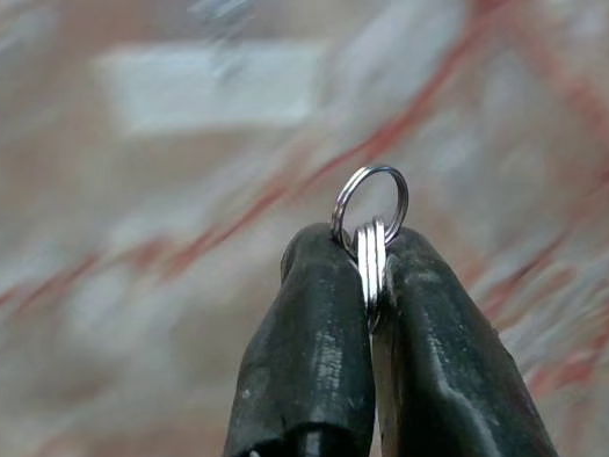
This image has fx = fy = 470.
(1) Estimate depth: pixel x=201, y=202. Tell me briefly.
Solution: Estimated at 204 millimetres.
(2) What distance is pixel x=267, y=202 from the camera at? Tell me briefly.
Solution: Roughly 213 millimetres.
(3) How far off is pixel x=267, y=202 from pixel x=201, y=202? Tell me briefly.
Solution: ~30 millimetres
